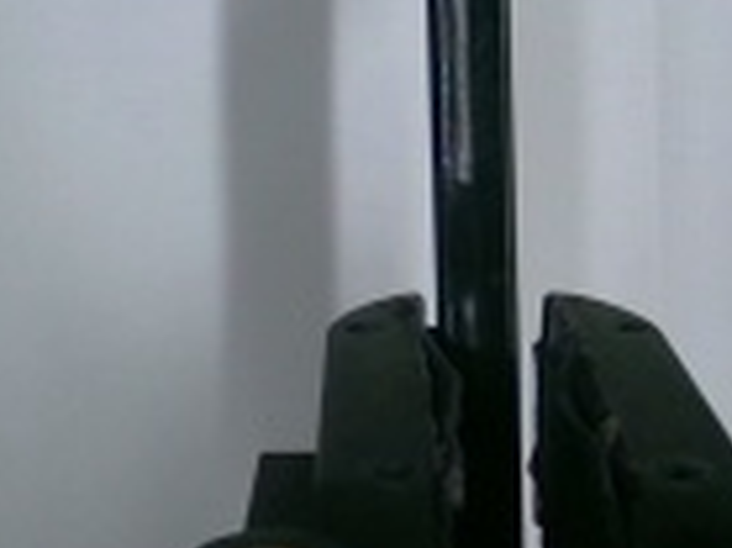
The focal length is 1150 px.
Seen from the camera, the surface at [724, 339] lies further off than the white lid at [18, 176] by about 5.9 cm.
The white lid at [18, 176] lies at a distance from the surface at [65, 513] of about 7.3 cm.
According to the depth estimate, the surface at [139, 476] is 25.0 cm from the camera.
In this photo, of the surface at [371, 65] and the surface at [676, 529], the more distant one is the surface at [371, 65].
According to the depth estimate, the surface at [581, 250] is 28.7 cm from the camera.
